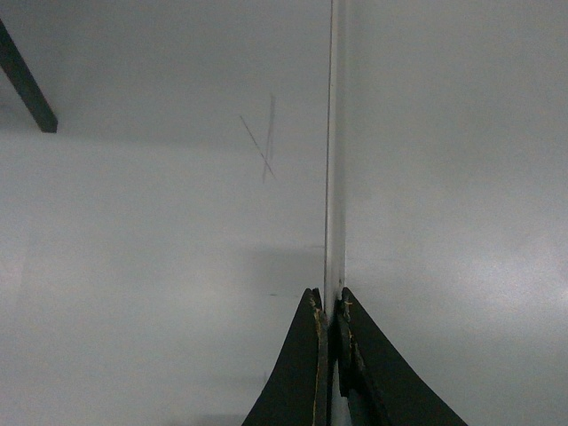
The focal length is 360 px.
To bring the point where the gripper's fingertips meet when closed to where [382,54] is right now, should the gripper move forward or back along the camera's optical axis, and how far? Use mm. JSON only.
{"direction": "forward", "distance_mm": 32}

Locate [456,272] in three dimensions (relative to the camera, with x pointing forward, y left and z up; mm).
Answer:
(112, -51, -16)

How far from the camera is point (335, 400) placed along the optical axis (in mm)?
97

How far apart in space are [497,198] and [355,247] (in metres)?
0.052

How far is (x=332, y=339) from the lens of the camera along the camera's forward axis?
100 mm

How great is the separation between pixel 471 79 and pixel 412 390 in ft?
0.378

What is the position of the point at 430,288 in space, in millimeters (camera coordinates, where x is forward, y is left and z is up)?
(110, -42, -21)

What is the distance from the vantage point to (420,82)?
0.130 m

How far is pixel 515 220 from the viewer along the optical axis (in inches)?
4.65

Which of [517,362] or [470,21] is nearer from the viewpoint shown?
[517,362]

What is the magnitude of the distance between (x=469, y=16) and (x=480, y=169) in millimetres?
64

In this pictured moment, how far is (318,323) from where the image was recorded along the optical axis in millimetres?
82

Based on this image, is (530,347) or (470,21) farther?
(470,21)

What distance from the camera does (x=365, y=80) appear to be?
129 millimetres

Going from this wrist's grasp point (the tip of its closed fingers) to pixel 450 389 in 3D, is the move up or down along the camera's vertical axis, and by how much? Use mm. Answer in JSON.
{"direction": "down", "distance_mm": 27}

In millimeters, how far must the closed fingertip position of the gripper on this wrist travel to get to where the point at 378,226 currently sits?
31

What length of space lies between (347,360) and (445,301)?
4.4 cm

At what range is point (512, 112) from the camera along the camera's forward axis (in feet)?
0.422

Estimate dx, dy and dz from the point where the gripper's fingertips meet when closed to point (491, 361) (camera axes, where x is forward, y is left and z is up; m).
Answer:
(0.006, -0.050, -0.020)

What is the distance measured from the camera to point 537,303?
0.111m

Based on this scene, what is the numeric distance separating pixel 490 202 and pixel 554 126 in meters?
0.040

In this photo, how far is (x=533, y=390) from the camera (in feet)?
0.340

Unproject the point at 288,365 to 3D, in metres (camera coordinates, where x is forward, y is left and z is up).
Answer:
(0.070, 0.001, -0.029)

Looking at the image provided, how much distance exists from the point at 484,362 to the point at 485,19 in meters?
0.125
